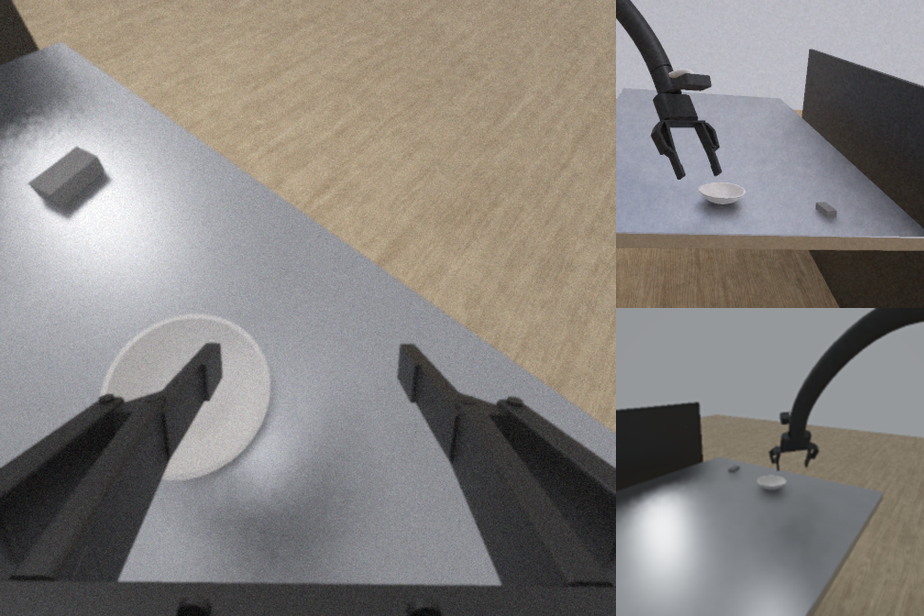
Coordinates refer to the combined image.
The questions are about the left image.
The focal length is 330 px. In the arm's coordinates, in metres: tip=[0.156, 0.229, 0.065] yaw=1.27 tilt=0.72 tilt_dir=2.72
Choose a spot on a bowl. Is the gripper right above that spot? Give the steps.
Bowl: at (229, 403)
Going straight down, the gripper lands at: (300, 389)
Offset right in the image ≈ -0.046 m
Offset up in the image ≈ -0.011 m
Image right, in the arm's axes = (cos(yaw), sin(yaw)) = (cos(1.27), sin(1.27)) = (0.296, 0.955)
Image up, in the arm's axes = (-sin(yaw), cos(yaw)) = (-0.955, 0.296)
Move = offset right × image right + offset up × image up = -0.046 × (0.296, 0.955) + (-0.011) × (-0.955, 0.296) = (-0.003, -0.047) m
New position = tip + move = (0.156, 0.229) + (-0.003, -0.047) = (0.153, 0.182) m
Distance to move = √((-0.003)² + (-0.047)²) = 0.047 m
Lined up (within 0.02 m)? 0.047 ≥ 0.02, so no
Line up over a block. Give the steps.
Block: at (67, 176)
Going straight down, the gripper lands at: (300, 389)
Offset right in the image ≈ -0.190 m
Offset up in the image ≈ 0.162 m
Image right, in the arm's axes = (cos(yaw), sin(yaw)) = (cos(1.27), sin(1.27)) = (0.296, 0.955)
Image up, in the arm's axes = (-sin(yaw), cos(yaw)) = (-0.955, 0.296)
Move = offset right × image right + offset up × image up = -0.190 × (0.296, 0.955) + 0.162 × (-0.955, 0.296) = (-0.211, -0.133) m
New position = tip + move = (0.156, 0.229) + (-0.211, -0.133) = (-0.055, 0.096) m
Distance to move = √((-0.211)² + (-0.133)²) = 0.249 m
Lined up before moving (within 0.02 m)? 0.249 ≥ 0.02, so no
